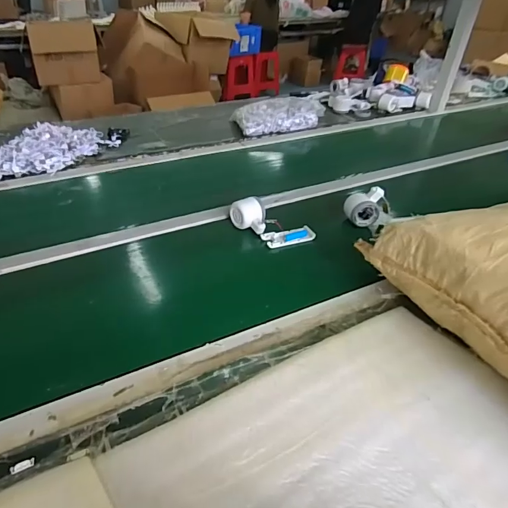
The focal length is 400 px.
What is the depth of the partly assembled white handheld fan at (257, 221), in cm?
79.8
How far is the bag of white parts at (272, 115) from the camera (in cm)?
132.1
